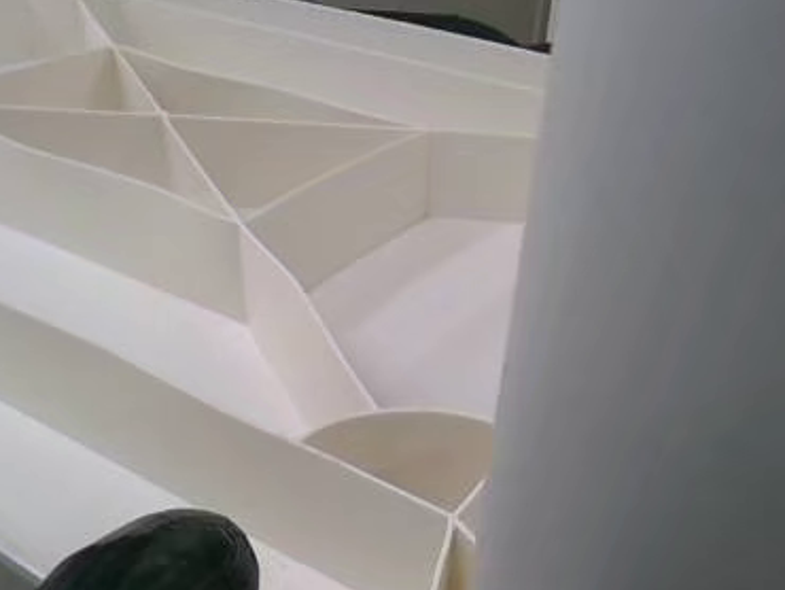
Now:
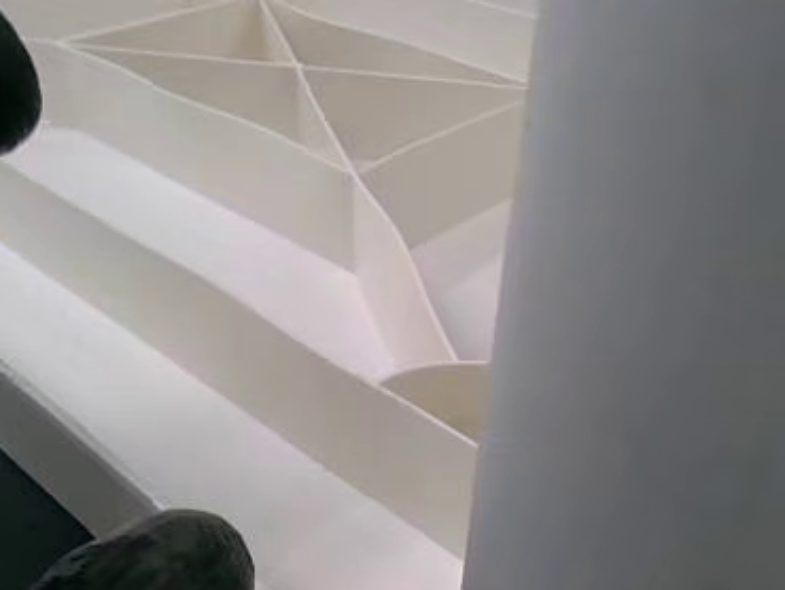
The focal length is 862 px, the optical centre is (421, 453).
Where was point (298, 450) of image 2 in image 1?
hidden
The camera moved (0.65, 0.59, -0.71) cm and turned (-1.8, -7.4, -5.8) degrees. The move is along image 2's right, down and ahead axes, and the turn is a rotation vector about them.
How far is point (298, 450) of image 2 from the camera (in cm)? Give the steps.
In image 1: hidden, so can't triangulate
Estimated depth ~ 16.7 cm
